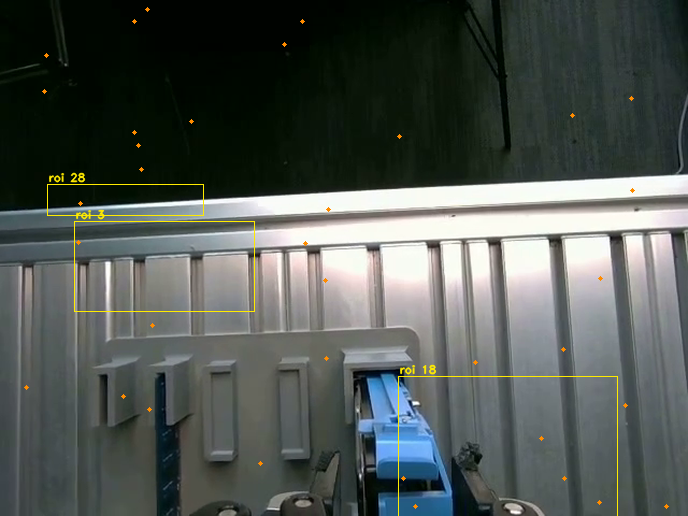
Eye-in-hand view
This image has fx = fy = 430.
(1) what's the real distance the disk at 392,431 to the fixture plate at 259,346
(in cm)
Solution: 14.6
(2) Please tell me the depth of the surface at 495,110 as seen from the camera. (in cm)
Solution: 105.7
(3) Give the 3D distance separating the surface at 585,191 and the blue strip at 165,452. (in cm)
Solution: 30.9
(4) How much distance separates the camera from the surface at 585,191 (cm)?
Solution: 27.7
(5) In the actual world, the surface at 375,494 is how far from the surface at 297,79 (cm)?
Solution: 109.7
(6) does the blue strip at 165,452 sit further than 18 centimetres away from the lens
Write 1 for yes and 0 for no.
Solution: 1
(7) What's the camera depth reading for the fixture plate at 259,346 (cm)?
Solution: 26.8
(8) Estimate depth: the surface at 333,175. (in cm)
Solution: 106.5
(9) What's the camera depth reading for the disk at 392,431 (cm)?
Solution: 13.9
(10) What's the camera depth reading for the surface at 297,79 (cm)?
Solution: 107.9
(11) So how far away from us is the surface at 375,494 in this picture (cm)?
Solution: 13.2
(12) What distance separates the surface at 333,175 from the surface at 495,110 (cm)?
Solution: 43.9
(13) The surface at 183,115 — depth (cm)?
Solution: 109.0
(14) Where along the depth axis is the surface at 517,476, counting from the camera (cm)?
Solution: 27.1
